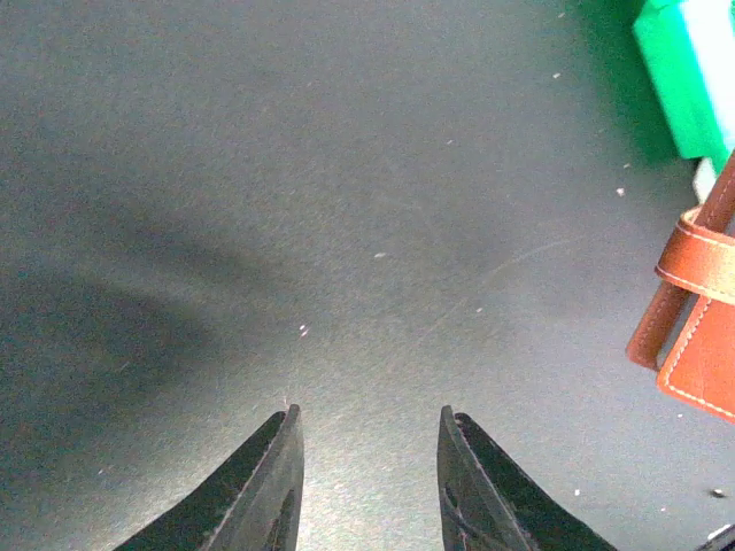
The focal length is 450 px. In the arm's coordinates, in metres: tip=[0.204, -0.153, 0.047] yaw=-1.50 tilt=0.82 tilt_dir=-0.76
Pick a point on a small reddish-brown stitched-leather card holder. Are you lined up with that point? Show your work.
Small reddish-brown stitched-leather card holder: pixel (695, 264)
Where the gripper would land if lowered straight down: (284, 402)
Offset right in the picture: about 0.121 m
Offset up in the picture: about 0.044 m
Picture right, in the arm's axes = (cos(yaw), sin(yaw)) = (cos(-1.50), sin(-1.50)) = (0.071, -0.997)
Picture up, in the arm's axes = (-sin(yaw), cos(yaw)) = (0.997, 0.071)
Move = offset right * picture right + offset up * picture up = 0.121 * (0.071, -0.997) + 0.044 * (0.997, 0.071) = (0.052, -0.118) m
Goal = tip + move = (0.204, -0.153) + (0.052, -0.118) = (0.256, -0.271) m
Distance to move = sqrt(0.052^2 + (-0.118)^2) = 0.129 m
Lined up (within 0.02 m)? 0.129 >= 0.02, so no
